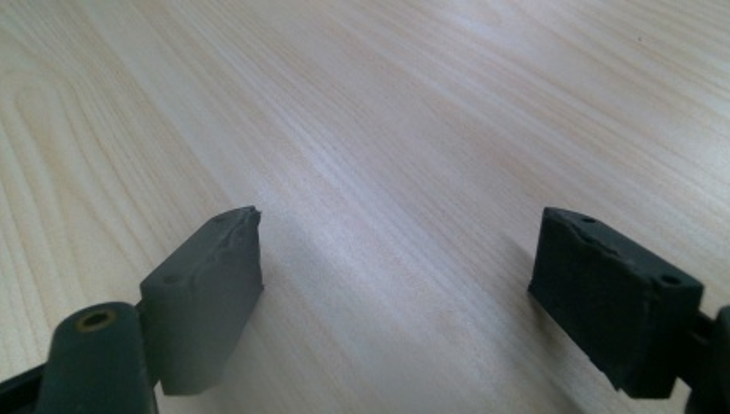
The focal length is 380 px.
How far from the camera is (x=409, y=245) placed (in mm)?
112

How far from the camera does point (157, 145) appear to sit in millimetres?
130

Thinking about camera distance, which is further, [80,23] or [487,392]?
[80,23]

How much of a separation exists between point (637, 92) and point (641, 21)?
45 mm

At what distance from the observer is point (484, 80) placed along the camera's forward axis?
0.474 feet

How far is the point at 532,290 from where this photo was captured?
0.339 ft

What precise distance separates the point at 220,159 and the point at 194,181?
1.1 centimetres

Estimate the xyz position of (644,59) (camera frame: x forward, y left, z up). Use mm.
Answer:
(150, -112, 59)

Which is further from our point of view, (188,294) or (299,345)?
(299,345)

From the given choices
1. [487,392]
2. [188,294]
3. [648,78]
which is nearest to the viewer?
[188,294]

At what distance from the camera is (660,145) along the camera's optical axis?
12.9 cm

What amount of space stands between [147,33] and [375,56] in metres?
0.10

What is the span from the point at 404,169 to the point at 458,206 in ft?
0.07

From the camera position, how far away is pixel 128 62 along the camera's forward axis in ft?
0.49

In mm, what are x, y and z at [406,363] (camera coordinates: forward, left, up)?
(96, -11, -40)

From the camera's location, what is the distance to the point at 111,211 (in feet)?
0.39

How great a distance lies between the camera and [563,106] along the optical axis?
138mm

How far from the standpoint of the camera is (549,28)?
0.16 meters

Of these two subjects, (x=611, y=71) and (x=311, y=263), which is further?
(x=611, y=71)

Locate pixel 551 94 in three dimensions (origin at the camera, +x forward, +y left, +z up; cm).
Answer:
(14.1, -7.0, 4.3)

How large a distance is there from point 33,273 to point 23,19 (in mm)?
127

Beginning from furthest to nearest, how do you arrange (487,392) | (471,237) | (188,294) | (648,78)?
(648,78)
(471,237)
(487,392)
(188,294)

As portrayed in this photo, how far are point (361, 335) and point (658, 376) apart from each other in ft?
0.20
